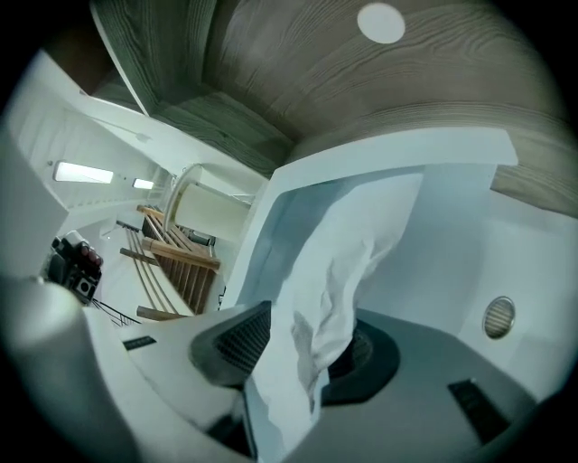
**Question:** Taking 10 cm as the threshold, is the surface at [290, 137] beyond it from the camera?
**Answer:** yes

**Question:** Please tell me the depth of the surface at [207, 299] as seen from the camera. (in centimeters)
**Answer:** 207.1

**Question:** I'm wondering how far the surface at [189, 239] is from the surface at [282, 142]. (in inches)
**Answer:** 119.3

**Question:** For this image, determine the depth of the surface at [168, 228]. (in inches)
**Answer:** 25.4

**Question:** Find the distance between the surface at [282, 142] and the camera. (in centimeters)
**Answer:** 32.0

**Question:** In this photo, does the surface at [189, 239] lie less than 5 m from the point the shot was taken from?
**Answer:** yes

